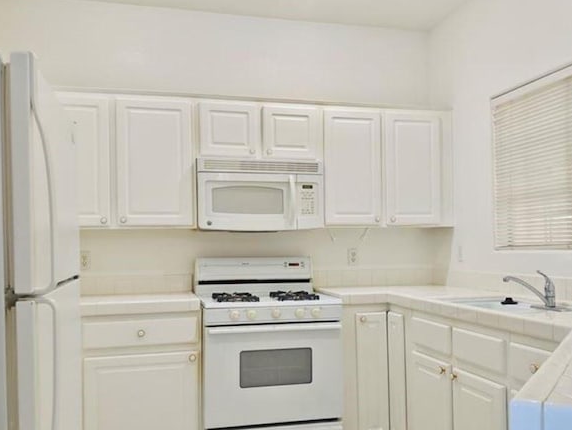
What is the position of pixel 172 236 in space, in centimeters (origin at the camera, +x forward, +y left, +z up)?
(358, 70, -13)

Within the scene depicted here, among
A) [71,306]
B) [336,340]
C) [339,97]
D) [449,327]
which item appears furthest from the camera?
[339,97]

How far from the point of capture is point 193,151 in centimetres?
333

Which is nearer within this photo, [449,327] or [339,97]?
[449,327]

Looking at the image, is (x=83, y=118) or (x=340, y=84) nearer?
(x=83, y=118)

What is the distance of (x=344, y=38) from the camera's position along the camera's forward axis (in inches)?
154

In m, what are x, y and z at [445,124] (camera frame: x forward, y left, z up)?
(3.70, -1.02, 0.58)

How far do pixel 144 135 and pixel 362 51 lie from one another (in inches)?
63.6

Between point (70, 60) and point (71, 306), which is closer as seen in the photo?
point (71, 306)

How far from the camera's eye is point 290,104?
3499 mm

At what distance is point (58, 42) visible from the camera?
3.48 meters

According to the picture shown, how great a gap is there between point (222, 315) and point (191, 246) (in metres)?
0.77

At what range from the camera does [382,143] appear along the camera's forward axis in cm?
360

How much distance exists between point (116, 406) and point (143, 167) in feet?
4.17

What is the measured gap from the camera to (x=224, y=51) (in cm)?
371

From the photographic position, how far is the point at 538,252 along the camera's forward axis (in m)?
2.86

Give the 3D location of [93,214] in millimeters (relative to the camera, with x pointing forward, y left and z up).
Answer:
(3195, 1051, 2)

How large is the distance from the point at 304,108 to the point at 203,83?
0.68m

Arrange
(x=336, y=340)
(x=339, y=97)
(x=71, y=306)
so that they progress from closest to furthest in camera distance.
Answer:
(x=71, y=306) → (x=336, y=340) → (x=339, y=97)

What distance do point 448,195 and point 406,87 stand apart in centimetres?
85

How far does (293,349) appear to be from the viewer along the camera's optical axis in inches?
120

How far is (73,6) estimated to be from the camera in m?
3.50

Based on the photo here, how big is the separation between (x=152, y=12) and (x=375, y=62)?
4.88 ft
